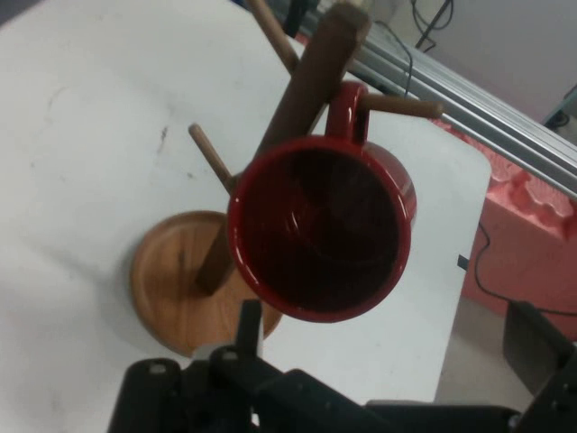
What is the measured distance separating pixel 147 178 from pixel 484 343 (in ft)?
3.621

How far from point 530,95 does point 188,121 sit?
814 mm

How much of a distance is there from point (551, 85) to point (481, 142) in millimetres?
240

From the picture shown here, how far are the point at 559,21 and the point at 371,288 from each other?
953 millimetres

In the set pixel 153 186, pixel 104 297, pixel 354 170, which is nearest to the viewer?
pixel 354 170

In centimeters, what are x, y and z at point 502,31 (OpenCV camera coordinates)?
(41.2, -35.8, 106.4)

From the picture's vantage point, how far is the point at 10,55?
58.5 cm

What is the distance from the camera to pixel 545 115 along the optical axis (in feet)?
3.798

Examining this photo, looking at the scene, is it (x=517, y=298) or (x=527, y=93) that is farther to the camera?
(x=517, y=298)

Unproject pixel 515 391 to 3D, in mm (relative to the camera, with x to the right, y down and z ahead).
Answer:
(551, 428, 1342)

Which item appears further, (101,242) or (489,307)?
(489,307)

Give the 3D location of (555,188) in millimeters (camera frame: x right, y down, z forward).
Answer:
(496, -52, 1025)

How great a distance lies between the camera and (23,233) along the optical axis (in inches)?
18.79

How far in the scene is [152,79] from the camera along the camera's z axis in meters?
0.641

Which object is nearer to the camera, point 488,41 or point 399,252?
point 399,252

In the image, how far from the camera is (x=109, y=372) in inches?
17.17

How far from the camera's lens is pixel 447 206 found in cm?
69.6

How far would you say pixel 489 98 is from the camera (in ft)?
3.280

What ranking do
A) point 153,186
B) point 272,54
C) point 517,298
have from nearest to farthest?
point 153,186 < point 272,54 < point 517,298

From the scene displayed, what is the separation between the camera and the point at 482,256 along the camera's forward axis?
1.272 meters

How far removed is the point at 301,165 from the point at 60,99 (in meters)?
0.360

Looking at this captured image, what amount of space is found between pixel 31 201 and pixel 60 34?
0.773 feet

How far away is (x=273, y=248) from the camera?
1.084 ft
